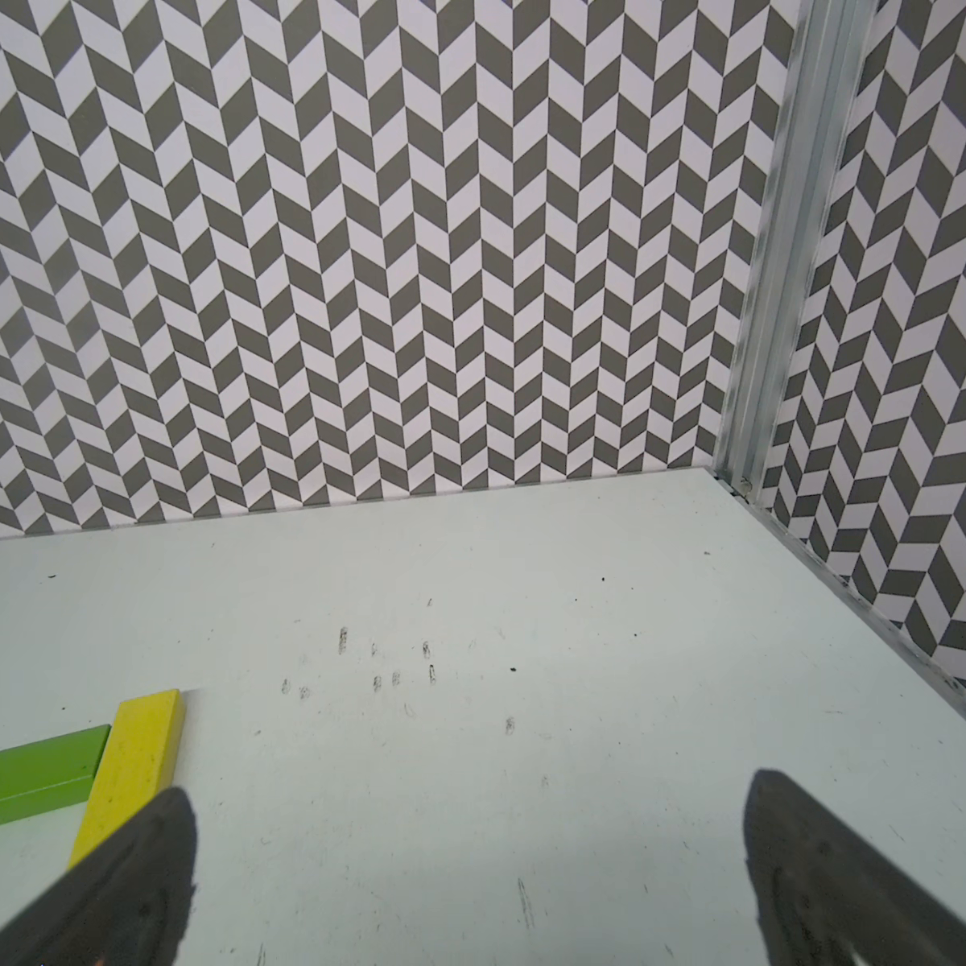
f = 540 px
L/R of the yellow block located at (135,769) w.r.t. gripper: left
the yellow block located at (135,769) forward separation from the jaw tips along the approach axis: 10.7 cm
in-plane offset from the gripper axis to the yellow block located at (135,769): left by 13.8 cm; down by 12.6 cm
